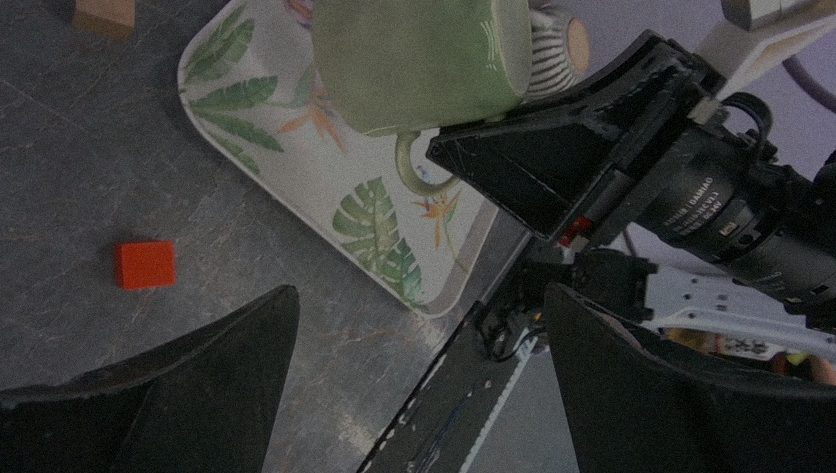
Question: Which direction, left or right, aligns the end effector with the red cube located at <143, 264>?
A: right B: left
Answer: B

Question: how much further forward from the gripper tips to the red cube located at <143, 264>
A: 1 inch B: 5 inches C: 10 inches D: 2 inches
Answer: D

